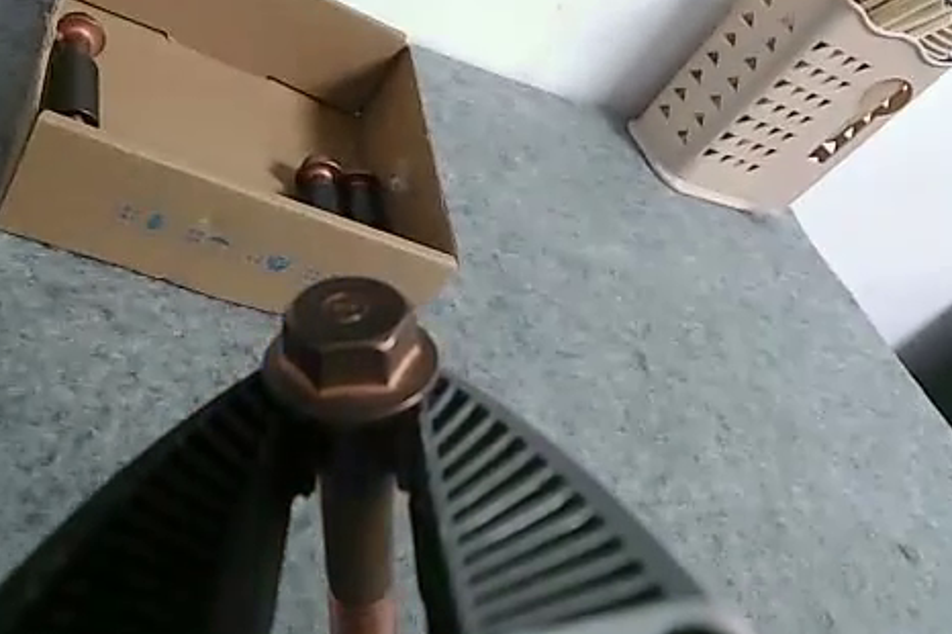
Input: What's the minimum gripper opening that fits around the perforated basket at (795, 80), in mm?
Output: approx. 151mm
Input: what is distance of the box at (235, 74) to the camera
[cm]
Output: approx. 42.2cm
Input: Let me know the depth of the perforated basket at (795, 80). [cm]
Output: approx. 57.4cm
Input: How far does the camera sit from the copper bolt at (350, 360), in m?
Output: approx. 0.111m
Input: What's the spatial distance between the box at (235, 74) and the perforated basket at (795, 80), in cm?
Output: approx. 35.8cm
